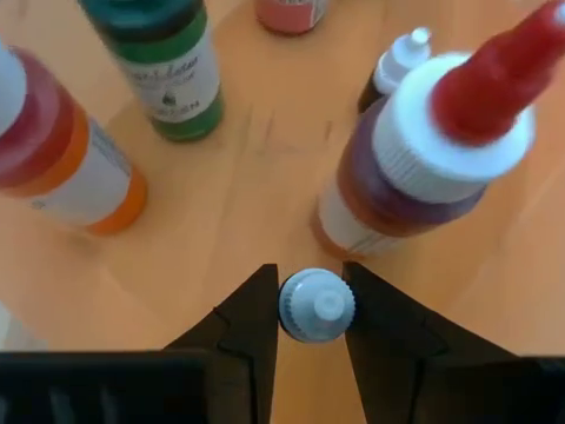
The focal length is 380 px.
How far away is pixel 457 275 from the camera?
165mm

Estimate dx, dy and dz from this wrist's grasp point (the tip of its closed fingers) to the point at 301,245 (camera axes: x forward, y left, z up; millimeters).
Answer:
(56, 1, 6)

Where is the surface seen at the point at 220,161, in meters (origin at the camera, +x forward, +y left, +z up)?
(0.174, 0.028, 0.023)

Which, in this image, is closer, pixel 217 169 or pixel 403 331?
pixel 403 331

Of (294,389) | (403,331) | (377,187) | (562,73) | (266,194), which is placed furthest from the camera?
(562,73)

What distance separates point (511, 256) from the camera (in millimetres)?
168

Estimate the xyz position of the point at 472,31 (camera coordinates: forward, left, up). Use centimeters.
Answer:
(19.7, -9.8, 9.4)

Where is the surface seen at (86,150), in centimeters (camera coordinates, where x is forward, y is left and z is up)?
(10.8, 5.6, 1.8)

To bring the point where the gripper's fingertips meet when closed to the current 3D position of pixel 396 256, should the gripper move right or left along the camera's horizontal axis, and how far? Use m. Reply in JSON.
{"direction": "right", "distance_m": 0.040}

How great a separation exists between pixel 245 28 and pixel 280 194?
0.088 m

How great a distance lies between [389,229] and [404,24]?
0.143 m

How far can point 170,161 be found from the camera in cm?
17.3

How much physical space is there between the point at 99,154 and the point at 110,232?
51 mm

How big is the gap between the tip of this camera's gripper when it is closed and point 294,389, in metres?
0.065

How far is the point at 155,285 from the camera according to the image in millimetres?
159

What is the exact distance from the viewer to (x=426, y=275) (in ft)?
0.540

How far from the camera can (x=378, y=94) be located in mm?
159

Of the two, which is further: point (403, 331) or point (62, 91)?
point (62, 91)

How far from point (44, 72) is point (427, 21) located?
0.182m

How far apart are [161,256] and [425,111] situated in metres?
0.126

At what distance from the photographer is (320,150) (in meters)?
0.177

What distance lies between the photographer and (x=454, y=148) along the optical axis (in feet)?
0.230

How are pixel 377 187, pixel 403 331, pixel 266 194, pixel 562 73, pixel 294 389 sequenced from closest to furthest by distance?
1. pixel 403 331
2. pixel 377 187
3. pixel 294 389
4. pixel 266 194
5. pixel 562 73

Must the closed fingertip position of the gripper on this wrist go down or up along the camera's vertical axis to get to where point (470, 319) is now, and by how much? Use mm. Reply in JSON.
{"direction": "down", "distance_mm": 25}

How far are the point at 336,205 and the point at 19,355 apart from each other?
9.5 cm

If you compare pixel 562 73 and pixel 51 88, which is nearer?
pixel 51 88

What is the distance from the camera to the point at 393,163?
3.07 inches
